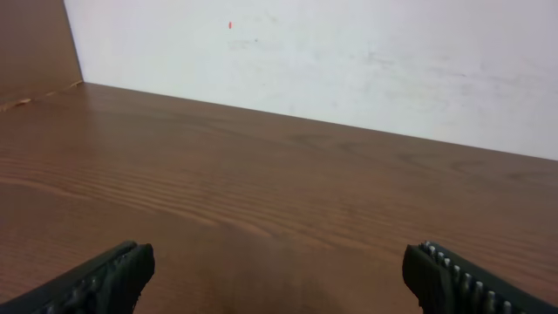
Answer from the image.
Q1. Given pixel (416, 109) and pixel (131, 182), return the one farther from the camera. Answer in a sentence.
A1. Pixel (416, 109) sits farther back.

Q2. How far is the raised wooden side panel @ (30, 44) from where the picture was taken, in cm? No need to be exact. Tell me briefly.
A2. Close to 53cm.

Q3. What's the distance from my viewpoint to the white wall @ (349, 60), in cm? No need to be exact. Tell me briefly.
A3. 55cm, roughly.

